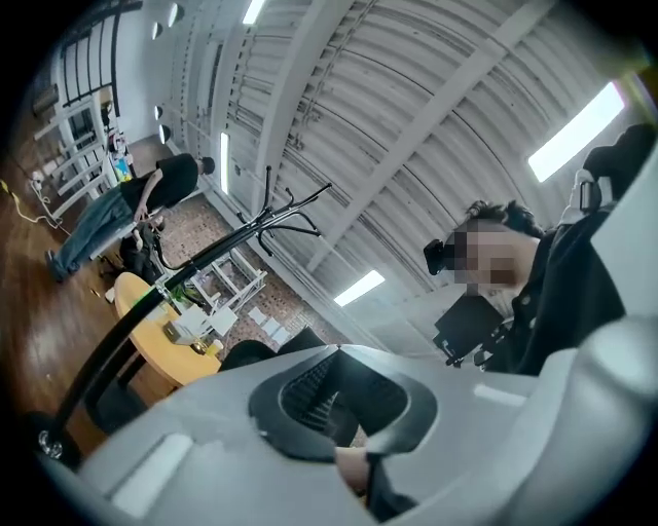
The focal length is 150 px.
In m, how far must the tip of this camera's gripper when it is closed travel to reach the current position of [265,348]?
0.374

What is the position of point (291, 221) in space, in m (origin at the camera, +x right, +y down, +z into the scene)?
(-0.798, -0.865, 2.883)

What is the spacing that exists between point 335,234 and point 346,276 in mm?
947

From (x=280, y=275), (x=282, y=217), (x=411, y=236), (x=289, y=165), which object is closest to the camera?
(x=282, y=217)

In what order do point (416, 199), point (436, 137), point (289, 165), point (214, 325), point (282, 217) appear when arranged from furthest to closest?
point (289, 165)
point (416, 199)
point (436, 137)
point (214, 325)
point (282, 217)

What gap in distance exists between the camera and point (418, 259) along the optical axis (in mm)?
1912

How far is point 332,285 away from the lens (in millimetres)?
3217

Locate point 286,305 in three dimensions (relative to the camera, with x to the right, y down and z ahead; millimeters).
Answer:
(-923, 794, 2967)

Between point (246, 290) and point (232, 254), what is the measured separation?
37.79 inches

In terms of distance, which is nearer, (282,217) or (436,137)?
(282,217)

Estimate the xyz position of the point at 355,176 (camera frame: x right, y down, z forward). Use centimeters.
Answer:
(28.2, -112.7, 177.1)

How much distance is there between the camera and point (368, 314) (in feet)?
10.537

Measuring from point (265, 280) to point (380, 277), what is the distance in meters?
2.317

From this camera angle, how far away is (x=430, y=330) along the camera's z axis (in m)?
2.454

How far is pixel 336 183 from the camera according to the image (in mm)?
1964

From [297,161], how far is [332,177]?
2.166ft

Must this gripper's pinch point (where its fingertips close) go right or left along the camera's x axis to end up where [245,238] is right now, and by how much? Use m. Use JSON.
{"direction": "left", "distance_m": 0.337}

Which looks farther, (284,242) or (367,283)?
(284,242)

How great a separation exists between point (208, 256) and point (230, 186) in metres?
3.896

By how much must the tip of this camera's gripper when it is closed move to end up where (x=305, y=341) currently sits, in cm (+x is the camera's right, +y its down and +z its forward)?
(-8.9, 17.5, 32.6)

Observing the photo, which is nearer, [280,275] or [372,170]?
[372,170]

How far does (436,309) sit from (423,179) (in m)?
1.657

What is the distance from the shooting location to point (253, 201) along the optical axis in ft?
8.858

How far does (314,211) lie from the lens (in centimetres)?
246.8

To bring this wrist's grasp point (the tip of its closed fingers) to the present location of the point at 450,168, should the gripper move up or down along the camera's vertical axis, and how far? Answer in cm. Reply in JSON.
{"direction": "up", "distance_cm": 100.1}

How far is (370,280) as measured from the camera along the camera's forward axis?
6.023 ft

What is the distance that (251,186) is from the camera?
273.9 centimetres
